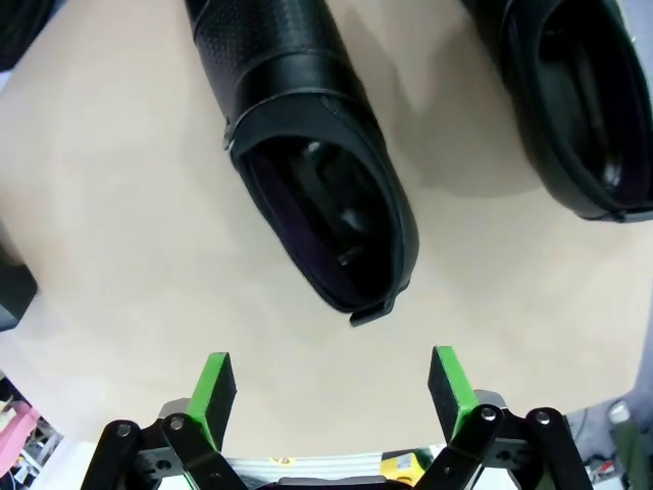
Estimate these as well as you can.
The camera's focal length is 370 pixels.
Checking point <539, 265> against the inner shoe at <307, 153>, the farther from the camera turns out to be point <539, 265>.
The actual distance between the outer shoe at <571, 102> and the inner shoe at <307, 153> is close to 6.4 inches.
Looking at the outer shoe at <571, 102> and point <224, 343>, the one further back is point <224, 343>.
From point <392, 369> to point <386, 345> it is 1.3 inches.
